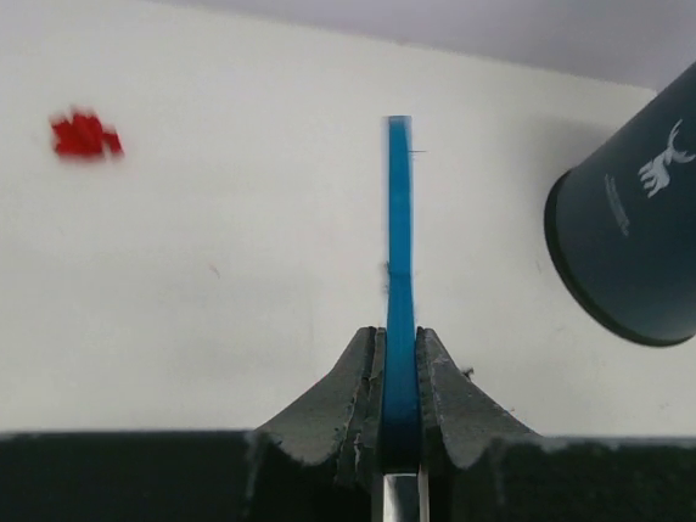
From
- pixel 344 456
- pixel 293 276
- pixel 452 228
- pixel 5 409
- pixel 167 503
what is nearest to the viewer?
pixel 167 503

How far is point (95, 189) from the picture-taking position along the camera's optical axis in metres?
0.44

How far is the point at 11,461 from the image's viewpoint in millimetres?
36

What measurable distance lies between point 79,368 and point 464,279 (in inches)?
12.43

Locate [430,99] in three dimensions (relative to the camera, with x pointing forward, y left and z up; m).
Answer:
(0.573, -0.092, 0.177)

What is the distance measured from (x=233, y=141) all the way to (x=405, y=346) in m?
0.41

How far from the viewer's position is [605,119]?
638 millimetres

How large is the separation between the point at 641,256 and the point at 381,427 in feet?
1.38

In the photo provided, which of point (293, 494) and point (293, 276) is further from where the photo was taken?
point (293, 276)

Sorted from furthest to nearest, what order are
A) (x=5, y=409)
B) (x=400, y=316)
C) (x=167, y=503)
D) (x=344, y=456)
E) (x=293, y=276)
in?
(x=293, y=276) → (x=5, y=409) → (x=400, y=316) → (x=344, y=456) → (x=167, y=503)

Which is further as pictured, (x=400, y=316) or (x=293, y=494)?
(x=400, y=316)

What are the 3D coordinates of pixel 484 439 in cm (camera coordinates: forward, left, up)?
(7.2, -1.9, -2.5)

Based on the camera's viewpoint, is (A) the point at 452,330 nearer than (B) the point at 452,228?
Yes

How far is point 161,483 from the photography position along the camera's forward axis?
3.4 cm

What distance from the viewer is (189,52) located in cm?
51.9

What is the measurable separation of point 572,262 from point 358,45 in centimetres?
32.5

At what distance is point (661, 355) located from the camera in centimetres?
50.0

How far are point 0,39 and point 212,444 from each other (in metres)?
0.56

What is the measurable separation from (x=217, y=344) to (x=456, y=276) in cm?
21.9

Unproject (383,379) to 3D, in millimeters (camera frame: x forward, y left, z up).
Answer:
(112, -8, -25)

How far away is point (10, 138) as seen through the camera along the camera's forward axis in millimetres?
441

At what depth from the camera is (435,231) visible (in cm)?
50.1

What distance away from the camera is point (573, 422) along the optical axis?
0.45 metres
